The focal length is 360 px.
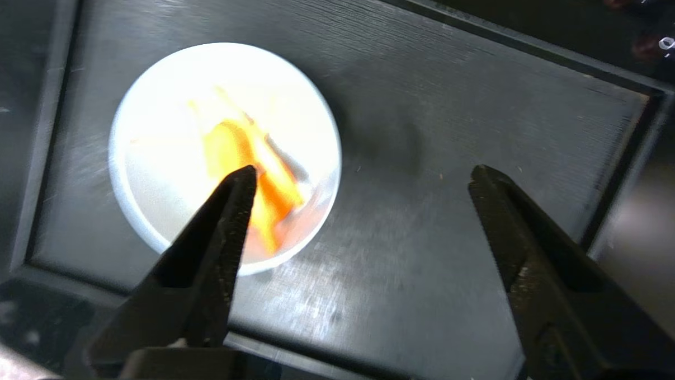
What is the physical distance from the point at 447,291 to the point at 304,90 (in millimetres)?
155

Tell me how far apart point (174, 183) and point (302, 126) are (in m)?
0.085

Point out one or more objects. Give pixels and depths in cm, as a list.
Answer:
- white bowl (163, 157): 21.2 cm
- black tray (481, 101): 22.1 cm

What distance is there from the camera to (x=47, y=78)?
8.66 inches

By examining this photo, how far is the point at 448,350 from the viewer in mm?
239

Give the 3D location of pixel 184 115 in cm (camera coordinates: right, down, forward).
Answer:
(-8.9, -4.3, 20.8)

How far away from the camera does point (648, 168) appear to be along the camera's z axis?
0.227m

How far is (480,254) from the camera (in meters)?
0.231

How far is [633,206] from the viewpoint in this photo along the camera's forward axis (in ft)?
0.756

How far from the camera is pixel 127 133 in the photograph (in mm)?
197

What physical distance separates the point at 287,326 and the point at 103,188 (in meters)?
0.149

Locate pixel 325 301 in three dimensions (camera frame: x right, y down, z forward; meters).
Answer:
(-0.008, 0.074, 0.237)

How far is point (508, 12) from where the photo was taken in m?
0.214

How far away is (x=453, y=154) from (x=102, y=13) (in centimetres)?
23.0

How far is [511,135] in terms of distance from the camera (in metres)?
0.223

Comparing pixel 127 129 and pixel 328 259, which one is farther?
pixel 328 259

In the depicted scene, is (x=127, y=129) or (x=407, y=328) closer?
(x=127, y=129)
